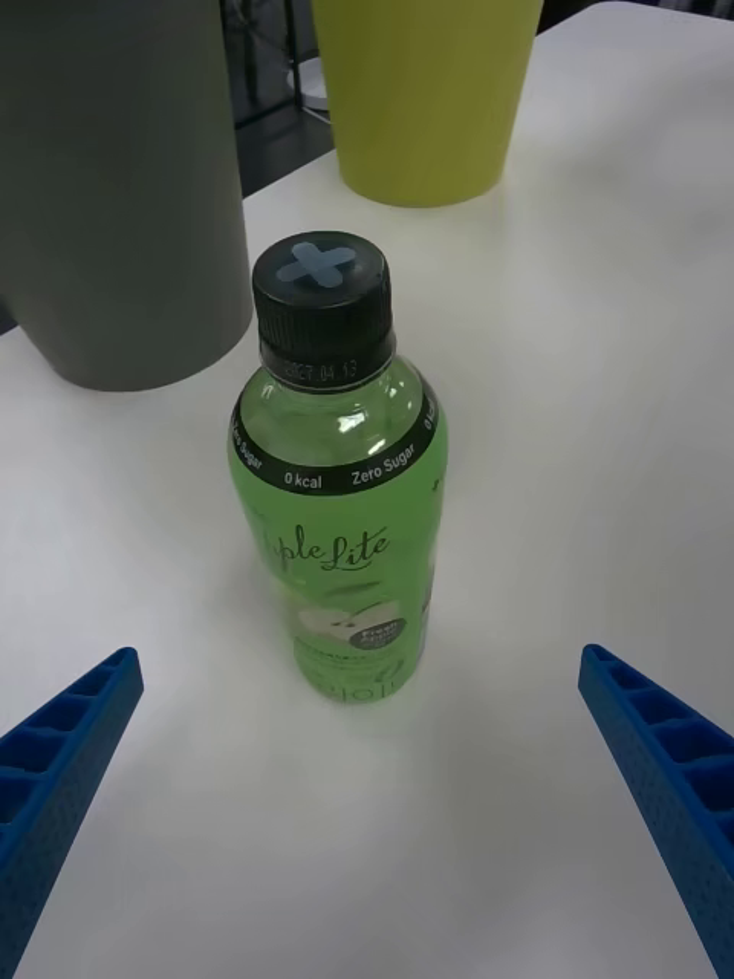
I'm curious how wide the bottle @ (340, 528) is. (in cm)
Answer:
5.9 cm.
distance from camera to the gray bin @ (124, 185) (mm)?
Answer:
300 mm.
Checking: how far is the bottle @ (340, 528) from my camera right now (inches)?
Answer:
6.1 in.
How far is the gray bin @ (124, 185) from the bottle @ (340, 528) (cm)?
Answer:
24.7 cm.
